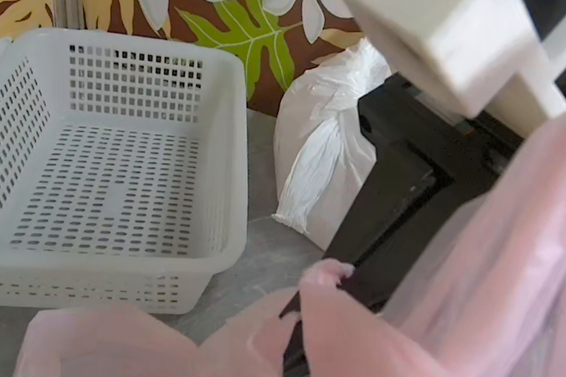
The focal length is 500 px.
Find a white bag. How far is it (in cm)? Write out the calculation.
Pixel: (325, 158)
Edge pixels: (308, 236), (342, 52)
Size in the image = √((342 - 308)² + (236 - 52)²) = 187 px
Actual size ≈ 19.0 cm
Distance from the camera = focal length × actual size / size in the image = 500 × 19.0 / 187 = 50.8 cm
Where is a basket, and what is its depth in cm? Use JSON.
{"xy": [73, 195], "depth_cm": 54.4}
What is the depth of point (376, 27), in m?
0.11
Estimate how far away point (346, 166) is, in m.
0.49
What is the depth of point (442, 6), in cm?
9.2
